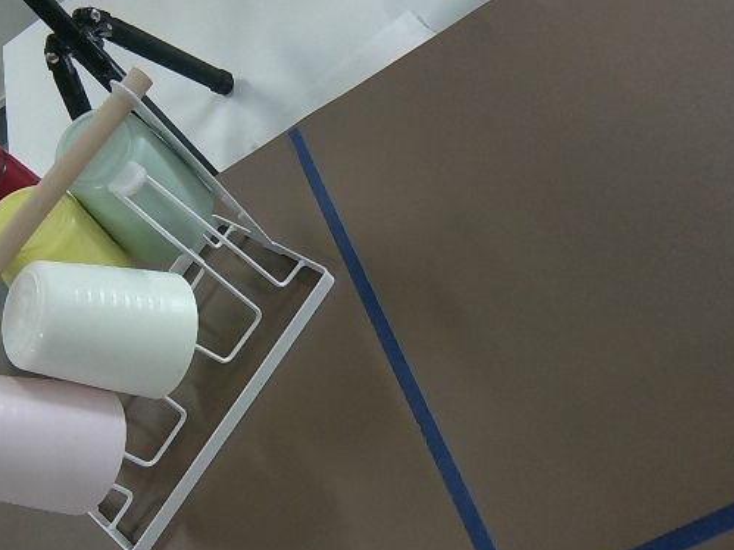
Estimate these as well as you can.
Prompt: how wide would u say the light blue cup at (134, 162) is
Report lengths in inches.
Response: 3.4 inches

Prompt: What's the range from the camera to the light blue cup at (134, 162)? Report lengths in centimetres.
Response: 37.4 centimetres

